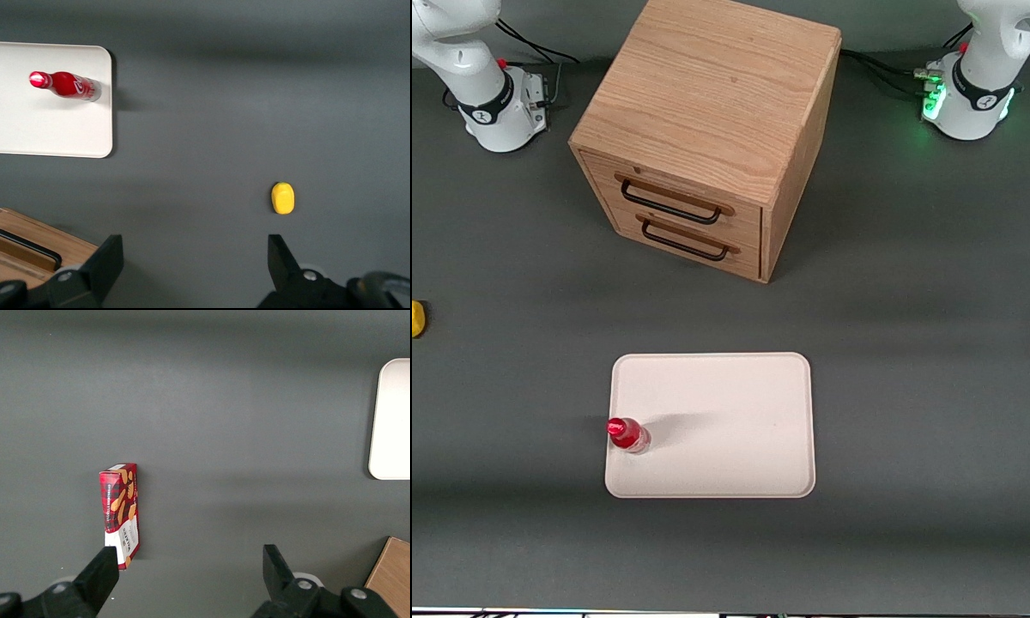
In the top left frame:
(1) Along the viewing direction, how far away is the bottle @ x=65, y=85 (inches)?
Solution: 18.1 in.
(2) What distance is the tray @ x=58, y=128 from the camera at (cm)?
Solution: 61.0 cm.
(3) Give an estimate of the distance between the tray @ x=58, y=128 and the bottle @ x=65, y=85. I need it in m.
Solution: 0.193 m.
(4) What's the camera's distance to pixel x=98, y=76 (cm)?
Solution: 59.0 cm.
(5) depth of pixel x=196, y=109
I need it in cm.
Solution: 59.8 cm.
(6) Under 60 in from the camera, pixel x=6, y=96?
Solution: Yes.
